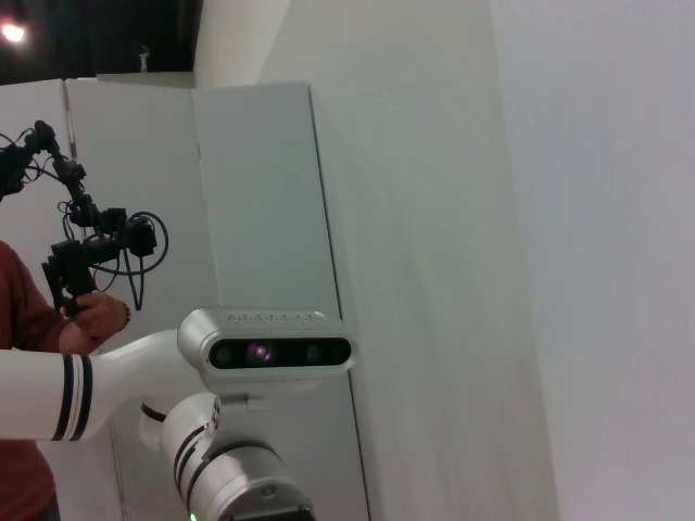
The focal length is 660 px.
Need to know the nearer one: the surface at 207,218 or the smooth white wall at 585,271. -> smooth white wall at 585,271
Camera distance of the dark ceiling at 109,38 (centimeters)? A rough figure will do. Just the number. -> 449
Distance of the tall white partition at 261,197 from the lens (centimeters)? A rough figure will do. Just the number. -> 202
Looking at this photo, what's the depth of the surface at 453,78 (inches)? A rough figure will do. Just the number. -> 49
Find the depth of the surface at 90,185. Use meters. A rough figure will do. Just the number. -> 1.92
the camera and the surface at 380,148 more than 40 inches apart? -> yes
